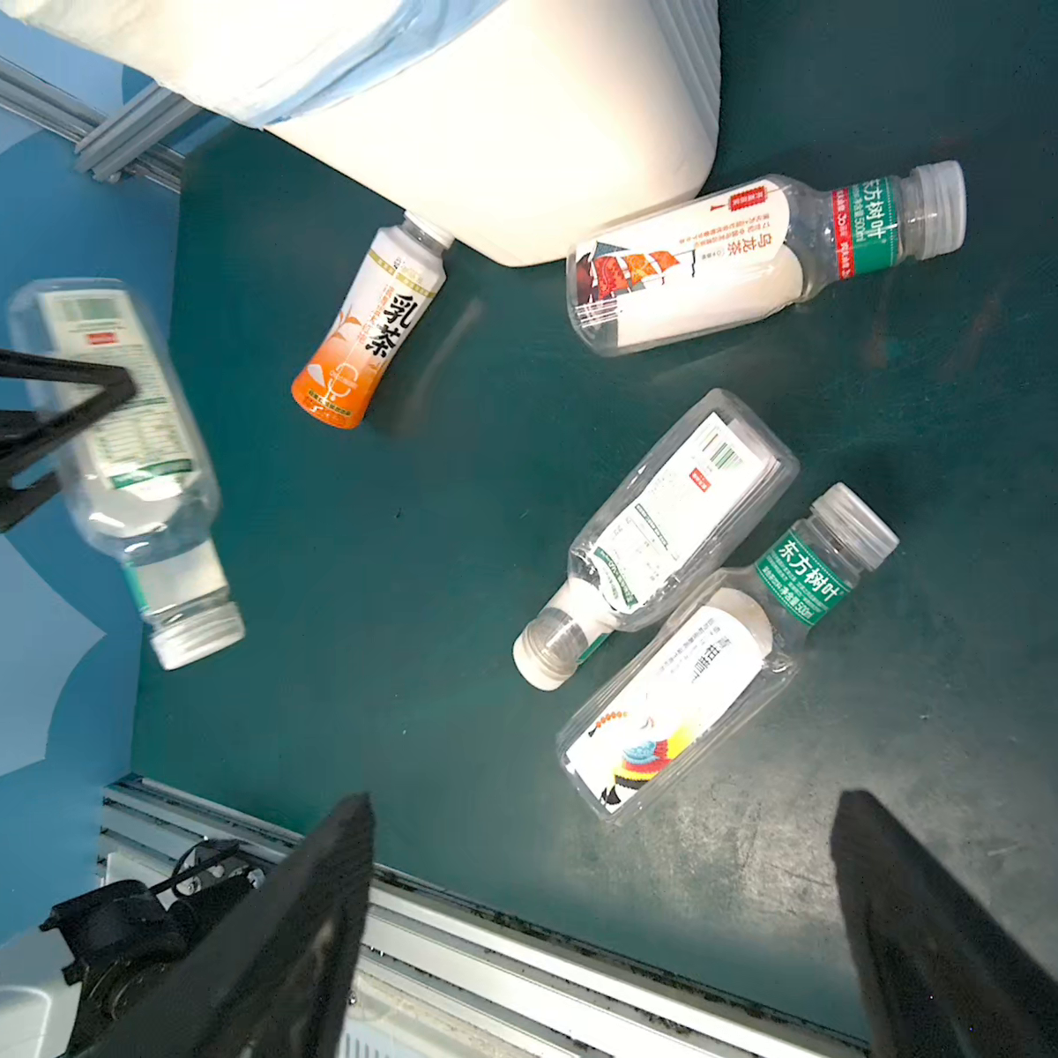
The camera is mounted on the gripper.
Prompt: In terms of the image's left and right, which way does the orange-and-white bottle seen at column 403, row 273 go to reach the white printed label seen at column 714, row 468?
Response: Right

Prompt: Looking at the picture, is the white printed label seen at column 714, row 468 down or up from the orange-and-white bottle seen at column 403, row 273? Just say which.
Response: Down

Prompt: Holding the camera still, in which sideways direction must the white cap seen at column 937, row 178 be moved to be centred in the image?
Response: Left

